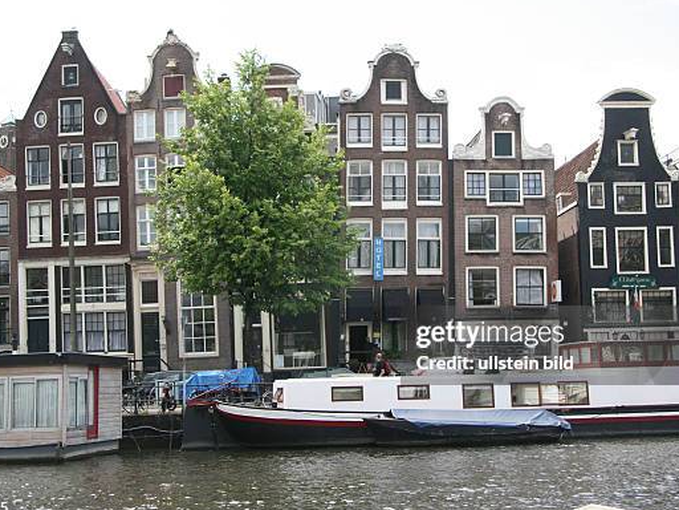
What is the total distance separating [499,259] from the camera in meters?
52.1

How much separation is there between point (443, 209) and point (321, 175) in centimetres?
1153

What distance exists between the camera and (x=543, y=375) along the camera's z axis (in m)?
36.5

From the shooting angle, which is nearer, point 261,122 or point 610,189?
point 261,122

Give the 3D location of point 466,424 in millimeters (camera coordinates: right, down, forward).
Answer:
(3965, 5294, 34014)

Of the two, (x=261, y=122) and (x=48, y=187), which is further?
(x=48, y=187)

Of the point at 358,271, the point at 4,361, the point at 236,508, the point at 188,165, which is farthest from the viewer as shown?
the point at 358,271

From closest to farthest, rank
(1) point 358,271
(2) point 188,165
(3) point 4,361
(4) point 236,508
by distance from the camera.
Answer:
(4) point 236,508, (3) point 4,361, (2) point 188,165, (1) point 358,271

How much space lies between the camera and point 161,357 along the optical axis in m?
51.2

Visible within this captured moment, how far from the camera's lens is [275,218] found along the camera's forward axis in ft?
130

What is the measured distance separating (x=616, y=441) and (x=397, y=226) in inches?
768

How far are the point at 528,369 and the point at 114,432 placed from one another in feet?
45.3

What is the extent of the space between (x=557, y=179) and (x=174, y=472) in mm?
37930

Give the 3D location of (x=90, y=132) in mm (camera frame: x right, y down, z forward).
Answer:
(-12169, -6004, 52963)

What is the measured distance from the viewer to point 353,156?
5148 cm

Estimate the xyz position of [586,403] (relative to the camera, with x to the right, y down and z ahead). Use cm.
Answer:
(826, 494, 3631)

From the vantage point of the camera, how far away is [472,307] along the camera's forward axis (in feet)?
170

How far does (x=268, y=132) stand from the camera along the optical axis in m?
40.5

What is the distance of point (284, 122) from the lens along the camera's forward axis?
4051 cm

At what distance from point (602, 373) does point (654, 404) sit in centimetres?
194

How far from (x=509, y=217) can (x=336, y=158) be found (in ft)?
43.7

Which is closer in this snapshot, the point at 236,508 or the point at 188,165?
the point at 236,508

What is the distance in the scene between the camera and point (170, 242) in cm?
4068
